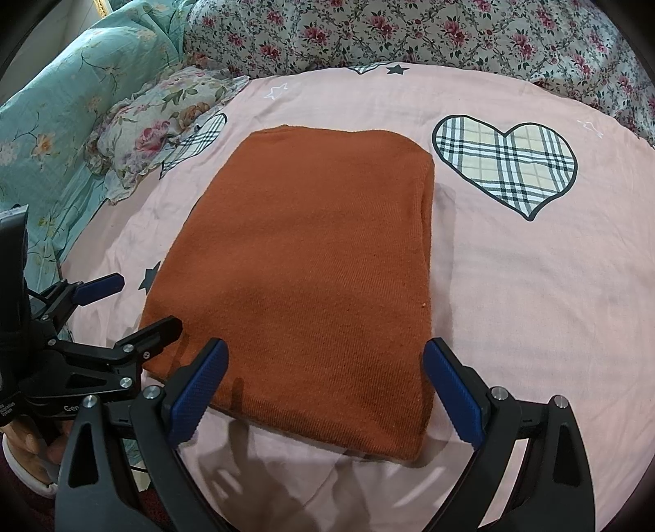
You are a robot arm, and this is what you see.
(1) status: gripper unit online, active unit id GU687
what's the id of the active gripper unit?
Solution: the active gripper unit's id is GU687.
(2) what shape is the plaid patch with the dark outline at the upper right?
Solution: heart
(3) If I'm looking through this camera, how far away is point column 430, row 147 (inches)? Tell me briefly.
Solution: About 10.6 in.
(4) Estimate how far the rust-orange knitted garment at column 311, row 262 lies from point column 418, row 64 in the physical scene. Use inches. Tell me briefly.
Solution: It comes to 18.6 in.
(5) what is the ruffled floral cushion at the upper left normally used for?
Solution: it's normally used for resting against or decorating a bed.
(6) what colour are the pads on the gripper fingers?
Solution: the pads on the gripper fingers are dark blue.
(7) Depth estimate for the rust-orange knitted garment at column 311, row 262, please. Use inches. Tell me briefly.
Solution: I'd estimate 6.7 in.
